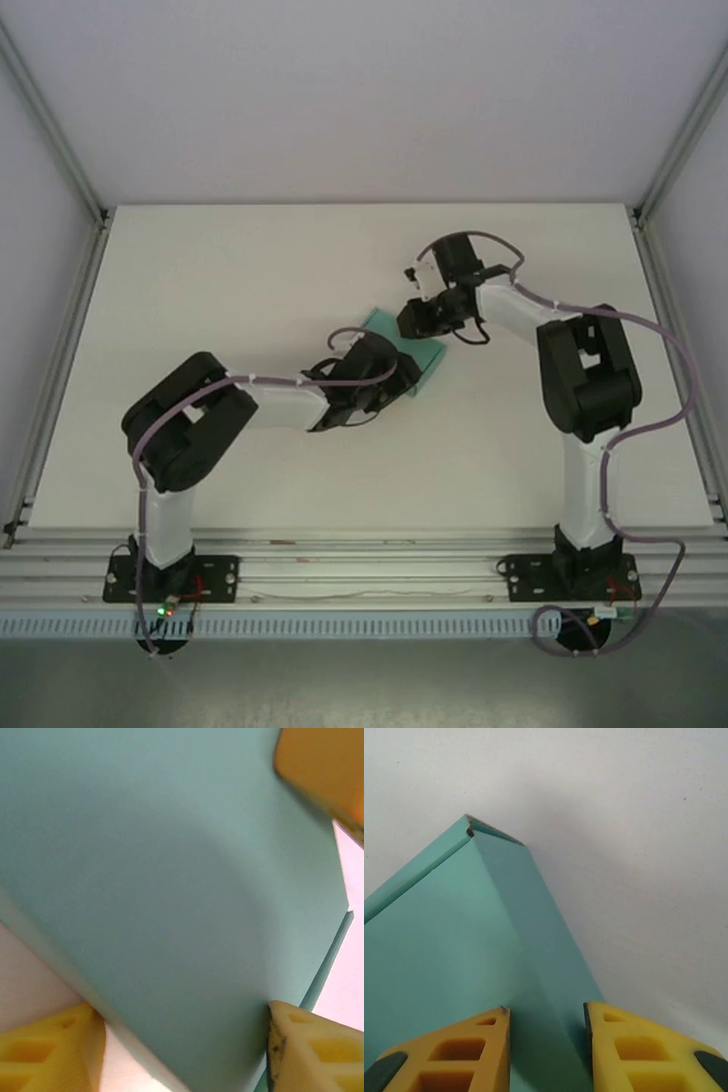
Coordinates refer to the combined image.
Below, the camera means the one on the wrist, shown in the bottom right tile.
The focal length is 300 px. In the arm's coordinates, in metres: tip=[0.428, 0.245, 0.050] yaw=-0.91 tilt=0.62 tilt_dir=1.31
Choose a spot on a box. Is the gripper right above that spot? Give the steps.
Box: at (435, 955)
Where the gripper would land: (553, 1021)
Offset right in the picture ≈ -0.041 m
Offset up in the picture ≈ 0.021 m
Picture right, in the arm's axes = (cos(yaw), sin(yaw)) = (cos(-0.91), sin(-0.91)) = (0.614, -0.790)
Picture up, in the arm's axes = (-sin(yaw), cos(yaw)) = (0.790, 0.614)
Move = offset right × picture right + offset up × picture up = -0.041 × (0.614, -0.790) + 0.021 × (0.790, 0.614) = (-0.009, 0.045) m
Goal = tip + move = (0.428, 0.245) + (-0.009, 0.045) = (0.419, 0.290) m
Length of the move = √((-0.009)² + 0.045²) = 0.046 m
Lined up (within 0.02 m)? 0.046 ≥ 0.02, so no
